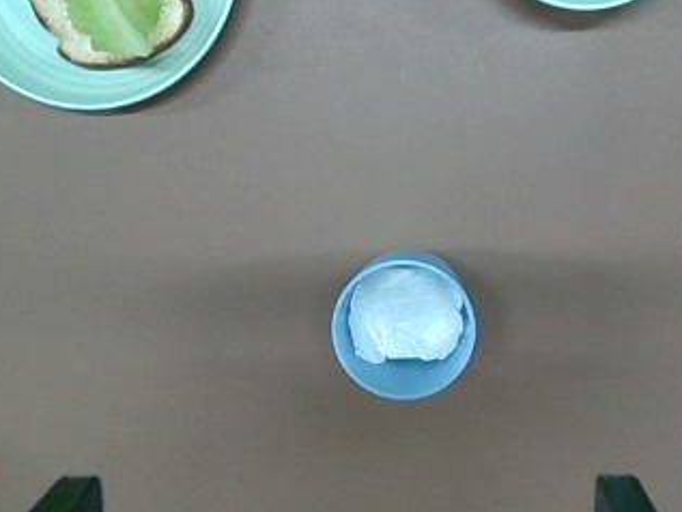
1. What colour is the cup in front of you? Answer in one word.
Blue
2. Find the depth of the point at (155, 328). Measure in centimetres.
approx. 58.7 cm
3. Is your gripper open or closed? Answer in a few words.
It is open.
4. How much distance separates the camera from the cup @ (405, 325), in centimetres?
approx. 50.0 cm
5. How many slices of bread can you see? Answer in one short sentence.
There is one slice of bread.
